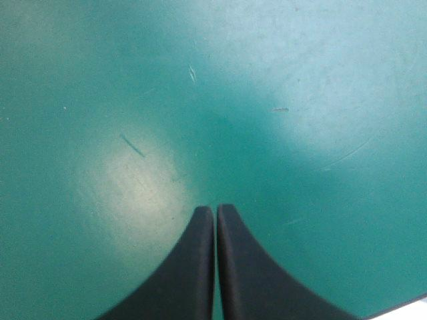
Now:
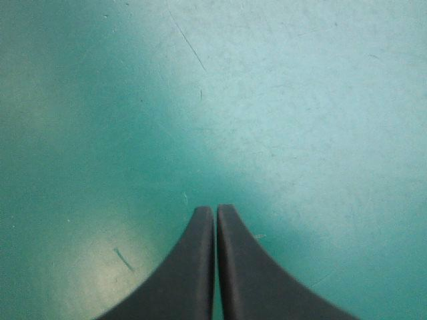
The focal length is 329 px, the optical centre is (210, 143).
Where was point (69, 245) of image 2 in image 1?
[70, 135]
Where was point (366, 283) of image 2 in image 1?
[404, 149]
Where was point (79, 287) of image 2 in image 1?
[89, 176]
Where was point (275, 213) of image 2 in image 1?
[298, 81]
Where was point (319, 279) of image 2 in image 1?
[349, 149]
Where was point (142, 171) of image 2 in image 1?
[139, 45]
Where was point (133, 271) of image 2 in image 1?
[143, 156]
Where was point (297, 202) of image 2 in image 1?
[326, 64]
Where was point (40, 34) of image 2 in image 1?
out of view
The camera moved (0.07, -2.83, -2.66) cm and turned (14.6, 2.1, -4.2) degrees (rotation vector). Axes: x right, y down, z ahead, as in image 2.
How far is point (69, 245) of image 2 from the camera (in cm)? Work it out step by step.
In image 1: (70, 135)
Lens distortion: small
Without the rotation = (70, 135) rotated by (-14.6, -2.1, 4.2) degrees = (50, 209)
Shift in y = 209 - 245 = -36 px
Pixels from centre = 209 - 143 = 66 px
Depth = (focal length · move down - pixels from centre · move ahead) / shift = (329 · (-2.83) - 66 · (-2.66)) / (-36) = (-931.07 - (-175.56)) / (-36) = -755.51 / (-36) = 21.0 cm
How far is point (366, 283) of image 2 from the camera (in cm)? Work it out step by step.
In image 1: (404, 149)
Lens distortion: small
Without the rotation = (404, 149) rotated by (-14.6, -2.1, 4.2) degrees = (392, 248)
Shift in y = 248 - 283 = -35 px
Pixels from centre = 248 - 143 = 105 px
Depth = (focal length · move down - pixels from centre · move ahead) / shift = (329 · (-2.83) - 105 · (-2.66)) / (-35) = (-931.07 - (-279.3)) / (-35) = -651.77 / (-35) = 18.6 cm
